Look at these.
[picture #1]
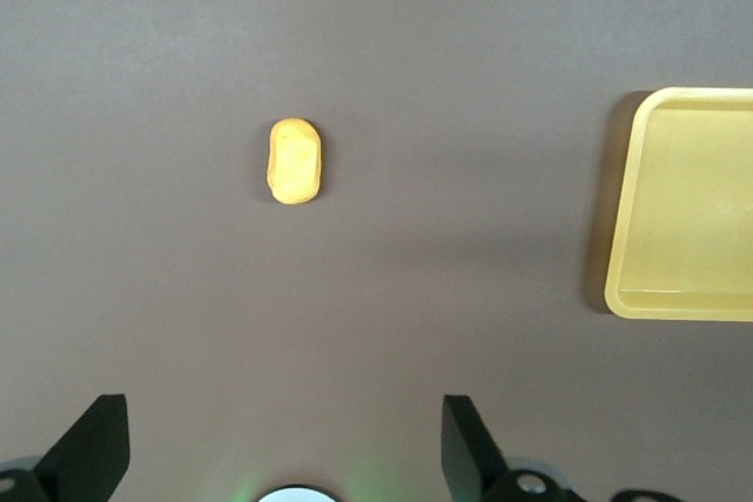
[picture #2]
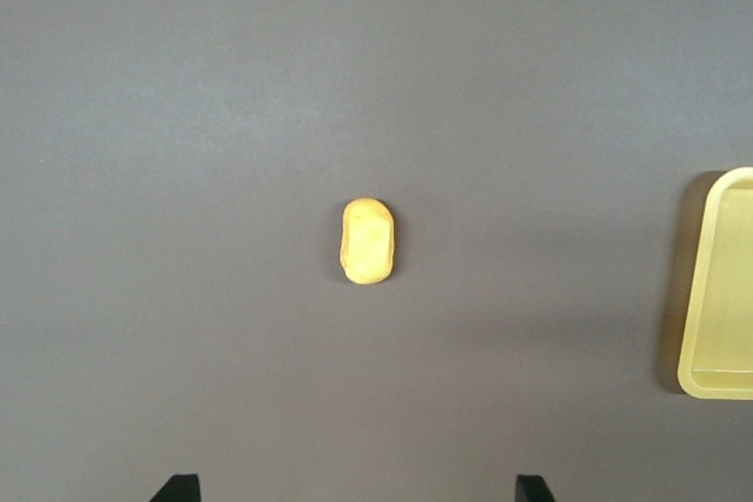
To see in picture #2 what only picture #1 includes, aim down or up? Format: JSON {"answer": "down"}
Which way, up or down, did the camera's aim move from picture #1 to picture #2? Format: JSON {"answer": "up"}
